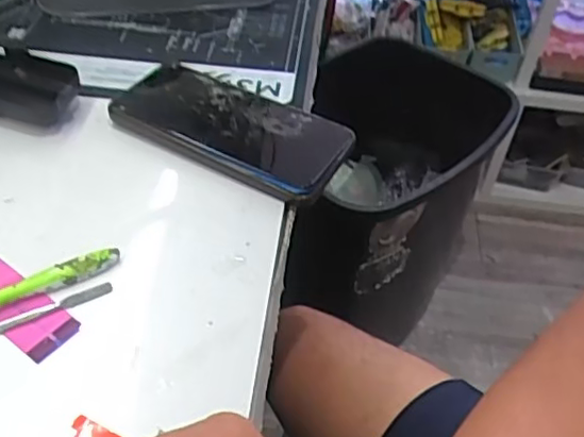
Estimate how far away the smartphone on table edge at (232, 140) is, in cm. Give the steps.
Endpoints: (125, 90), (333, 174)
Actual size ~ 16.2 cm
Size in pixels = sqrt((333 - 125)**2 + (174 - 90)**2) = 224 px
Focal length ~ 660 px
Depth = focal length * actual size / size in pixels = 660 * 16.2 / 224 = 47.7 cm
